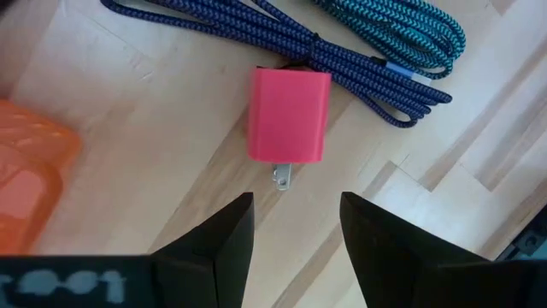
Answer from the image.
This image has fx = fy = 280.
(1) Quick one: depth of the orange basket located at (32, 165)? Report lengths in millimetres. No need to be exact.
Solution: 81
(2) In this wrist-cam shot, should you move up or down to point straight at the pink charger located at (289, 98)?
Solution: up
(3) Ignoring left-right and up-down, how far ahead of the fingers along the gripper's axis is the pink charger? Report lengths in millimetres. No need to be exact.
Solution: 19
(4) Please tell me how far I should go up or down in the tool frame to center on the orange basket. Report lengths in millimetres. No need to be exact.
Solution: up 25
